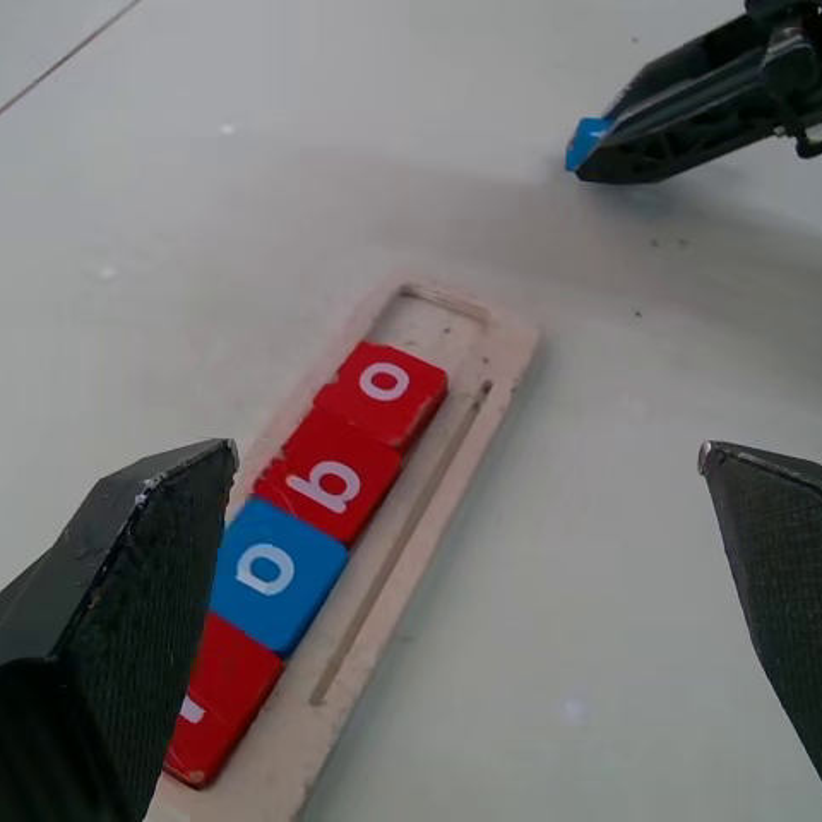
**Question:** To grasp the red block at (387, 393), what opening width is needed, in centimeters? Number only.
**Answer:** 3

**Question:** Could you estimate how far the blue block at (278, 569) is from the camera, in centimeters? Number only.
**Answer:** 17

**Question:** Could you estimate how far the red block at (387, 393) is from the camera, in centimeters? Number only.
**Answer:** 20

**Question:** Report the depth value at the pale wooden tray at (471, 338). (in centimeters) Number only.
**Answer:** 23

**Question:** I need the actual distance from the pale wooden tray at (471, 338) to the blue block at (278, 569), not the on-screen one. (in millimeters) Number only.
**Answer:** 100

